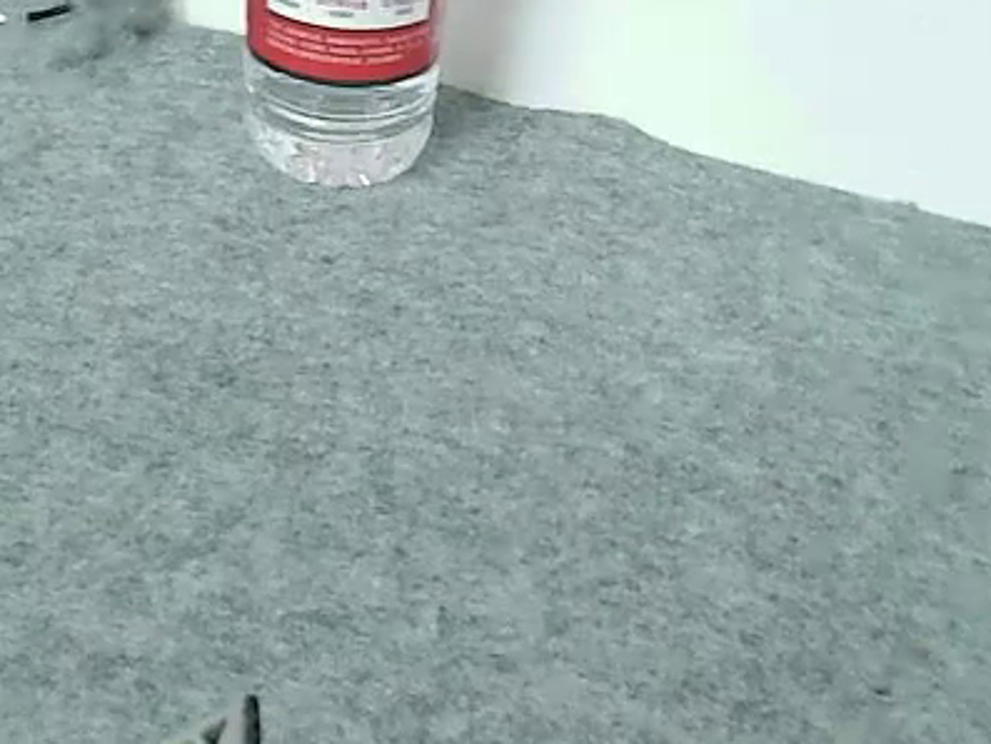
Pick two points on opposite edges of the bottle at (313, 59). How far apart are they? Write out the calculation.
Actual size ≈ 5.8 cm
Edge pixels: (245, 58), (435, 62)
Size in pixels = √((435 − 245)² + (62 − 58)²) = 190 px
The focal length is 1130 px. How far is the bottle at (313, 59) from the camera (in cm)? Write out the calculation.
Depth = focal length × actual size ÷ size in pixels = 1130 × 5.8 ÷ 190 = 34.5 cm
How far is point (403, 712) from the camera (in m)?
0.230
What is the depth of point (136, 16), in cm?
42.1
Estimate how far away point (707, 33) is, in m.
0.370
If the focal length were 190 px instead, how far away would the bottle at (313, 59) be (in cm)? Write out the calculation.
Depth = focal length × actual size ÷ size in pixels = 190 × 5.8 ÷ 190 = 5.8 cm
